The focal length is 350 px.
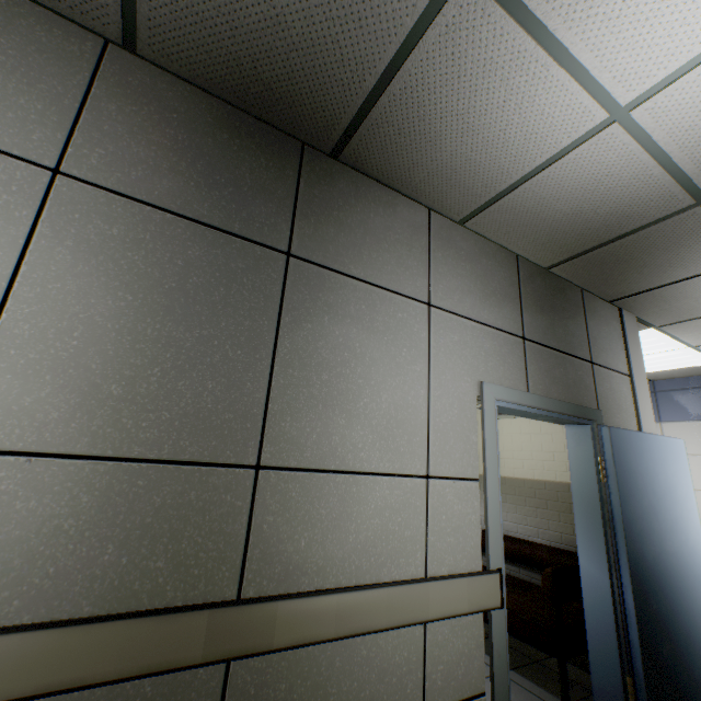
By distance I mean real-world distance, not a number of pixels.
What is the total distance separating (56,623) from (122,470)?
1.41ft

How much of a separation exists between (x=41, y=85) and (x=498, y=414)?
479 cm

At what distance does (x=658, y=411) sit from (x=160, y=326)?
24.1ft

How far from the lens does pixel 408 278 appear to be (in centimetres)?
211

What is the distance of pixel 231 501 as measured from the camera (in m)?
1.36

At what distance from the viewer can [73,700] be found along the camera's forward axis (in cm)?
103

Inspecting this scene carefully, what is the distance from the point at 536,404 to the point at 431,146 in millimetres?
1786

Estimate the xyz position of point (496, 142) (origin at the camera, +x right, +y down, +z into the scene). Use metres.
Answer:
(0.76, -1.08, 1.83)

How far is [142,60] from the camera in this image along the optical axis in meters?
1.58

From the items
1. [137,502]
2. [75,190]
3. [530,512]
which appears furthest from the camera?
[530,512]

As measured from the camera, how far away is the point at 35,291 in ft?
3.93

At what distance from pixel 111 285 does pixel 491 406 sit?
2.07 metres

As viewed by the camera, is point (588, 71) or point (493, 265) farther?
point (493, 265)

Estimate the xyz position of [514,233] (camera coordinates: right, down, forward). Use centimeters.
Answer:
(118, -84, 252)

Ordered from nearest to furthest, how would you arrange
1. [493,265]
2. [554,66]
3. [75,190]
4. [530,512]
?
[75,190] < [554,66] < [493,265] < [530,512]

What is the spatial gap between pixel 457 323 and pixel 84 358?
6.30 feet

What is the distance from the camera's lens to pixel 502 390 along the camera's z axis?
2277mm

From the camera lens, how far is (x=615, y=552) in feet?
8.20

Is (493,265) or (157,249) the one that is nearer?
(157,249)

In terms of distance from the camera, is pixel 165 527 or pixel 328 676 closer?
pixel 165 527

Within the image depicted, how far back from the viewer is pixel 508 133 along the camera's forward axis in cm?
177

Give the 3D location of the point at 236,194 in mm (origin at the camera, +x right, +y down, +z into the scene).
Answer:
(-543, -740, 1662)

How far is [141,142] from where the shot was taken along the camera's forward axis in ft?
4.90
